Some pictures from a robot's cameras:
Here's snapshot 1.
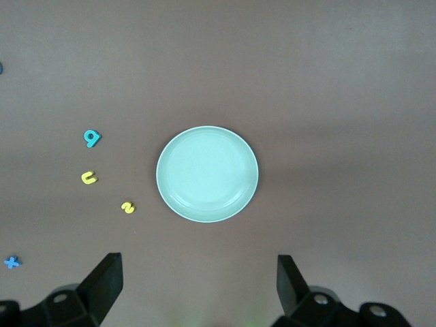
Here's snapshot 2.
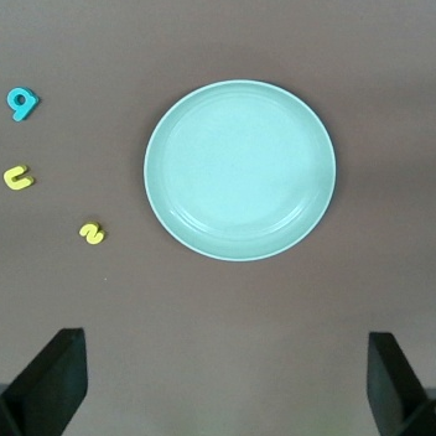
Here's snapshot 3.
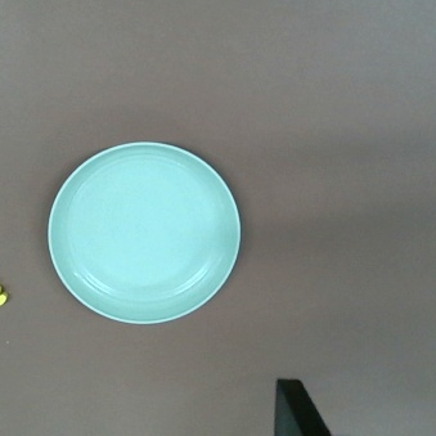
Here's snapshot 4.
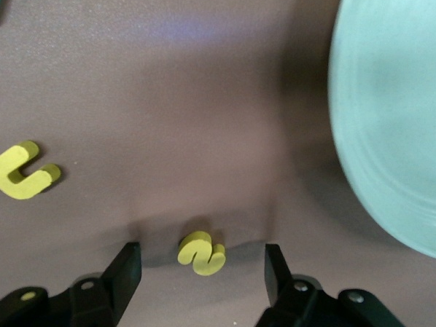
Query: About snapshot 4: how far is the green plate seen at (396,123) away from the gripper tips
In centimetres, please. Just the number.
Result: 12.3
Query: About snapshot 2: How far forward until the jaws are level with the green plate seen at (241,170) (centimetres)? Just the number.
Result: 36.0
